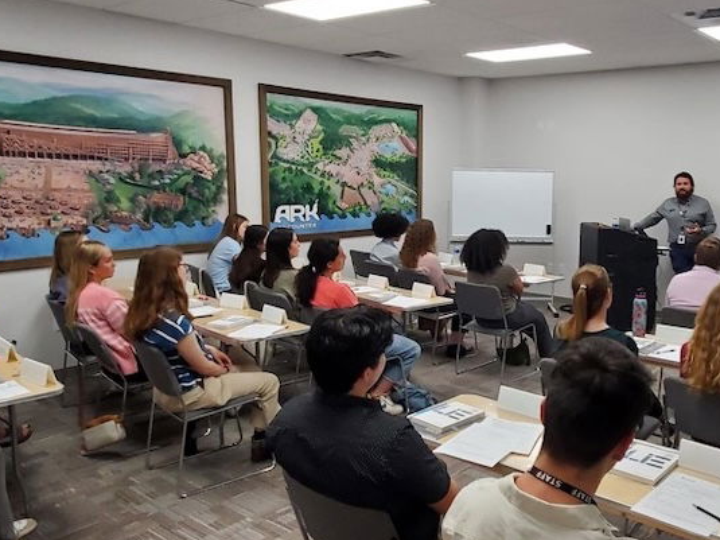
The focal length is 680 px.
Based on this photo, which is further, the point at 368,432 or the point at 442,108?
the point at 442,108

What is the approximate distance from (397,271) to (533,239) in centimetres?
295

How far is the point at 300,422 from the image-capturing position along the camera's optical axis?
1.99 m

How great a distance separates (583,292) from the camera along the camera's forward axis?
10.1ft

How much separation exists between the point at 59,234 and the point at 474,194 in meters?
4.73

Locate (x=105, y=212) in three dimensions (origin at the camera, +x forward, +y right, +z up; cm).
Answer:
(609, -202, 48)

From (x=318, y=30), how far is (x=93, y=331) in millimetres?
3311

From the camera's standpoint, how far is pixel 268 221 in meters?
7.13

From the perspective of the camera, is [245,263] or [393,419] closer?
[393,419]

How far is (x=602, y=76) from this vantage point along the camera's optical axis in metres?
7.68

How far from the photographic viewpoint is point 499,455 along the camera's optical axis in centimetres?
216

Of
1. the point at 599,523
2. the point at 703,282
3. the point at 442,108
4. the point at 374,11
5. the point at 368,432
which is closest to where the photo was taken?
the point at 599,523

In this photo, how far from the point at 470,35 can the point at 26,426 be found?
175 inches

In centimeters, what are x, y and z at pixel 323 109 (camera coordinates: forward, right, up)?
(744, -33, 172)

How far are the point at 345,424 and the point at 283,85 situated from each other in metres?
5.70

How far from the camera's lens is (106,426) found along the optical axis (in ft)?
14.1

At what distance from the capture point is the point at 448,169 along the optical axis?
8.91 m

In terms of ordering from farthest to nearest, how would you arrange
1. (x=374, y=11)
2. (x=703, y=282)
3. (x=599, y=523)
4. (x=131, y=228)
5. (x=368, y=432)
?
(x=131, y=228), (x=374, y=11), (x=703, y=282), (x=368, y=432), (x=599, y=523)

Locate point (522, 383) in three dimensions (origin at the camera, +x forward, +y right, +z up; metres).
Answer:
(5.30, 1.33, -0.91)

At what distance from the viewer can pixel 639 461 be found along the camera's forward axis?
2.08 metres

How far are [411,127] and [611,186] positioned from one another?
8.44 feet

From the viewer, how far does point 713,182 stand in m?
6.86

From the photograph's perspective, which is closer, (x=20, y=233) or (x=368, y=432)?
(x=368, y=432)
